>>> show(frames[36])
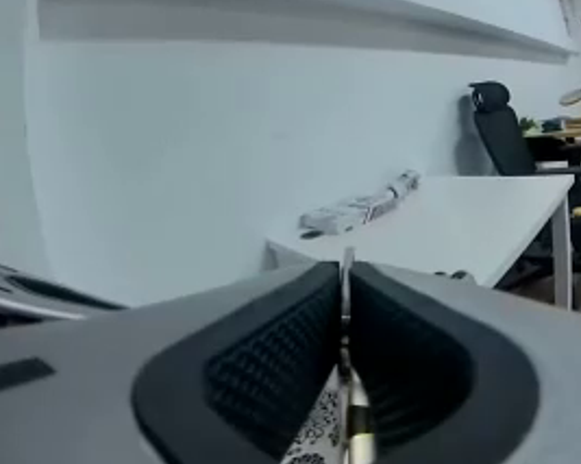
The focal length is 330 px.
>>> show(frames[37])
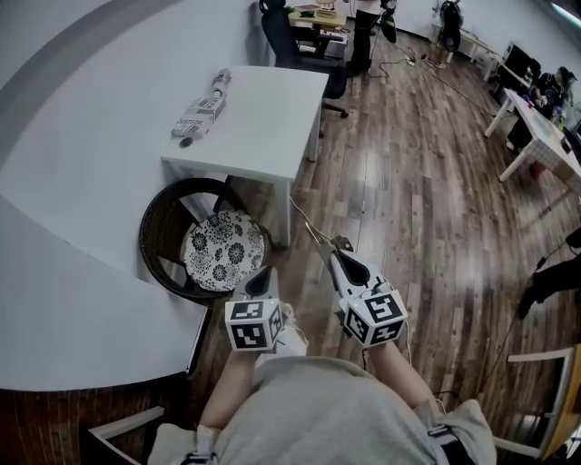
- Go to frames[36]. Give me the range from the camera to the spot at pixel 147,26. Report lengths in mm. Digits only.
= 689
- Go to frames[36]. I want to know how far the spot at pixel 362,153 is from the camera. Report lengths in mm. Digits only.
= 1142
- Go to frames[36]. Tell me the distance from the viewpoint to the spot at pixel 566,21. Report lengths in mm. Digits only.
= 2643
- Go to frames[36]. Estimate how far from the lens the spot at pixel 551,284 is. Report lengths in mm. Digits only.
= 1509
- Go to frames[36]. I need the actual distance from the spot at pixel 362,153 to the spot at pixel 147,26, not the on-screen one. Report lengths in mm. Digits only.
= 808
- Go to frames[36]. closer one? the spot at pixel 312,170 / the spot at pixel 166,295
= spot at pixel 166,295
